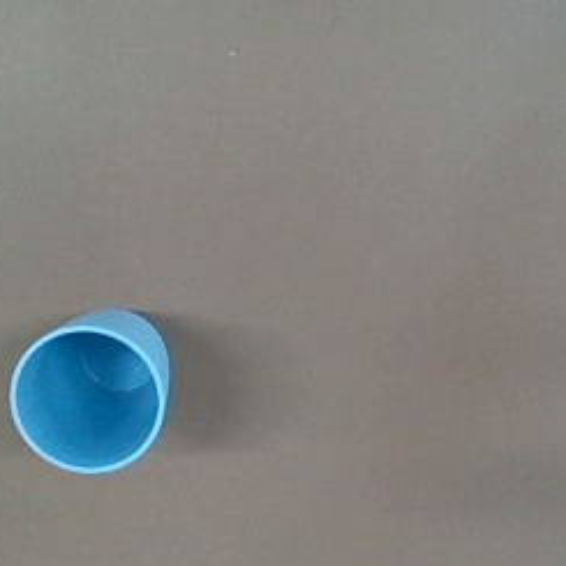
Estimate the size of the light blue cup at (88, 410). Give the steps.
Physical span: about 8.2 cm
Opposite edges: (88, 315), (88, 472)
Span in pixels = 472 - 315 = 157 px
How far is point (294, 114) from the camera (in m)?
0.524
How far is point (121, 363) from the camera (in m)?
0.559
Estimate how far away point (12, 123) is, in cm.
52.6
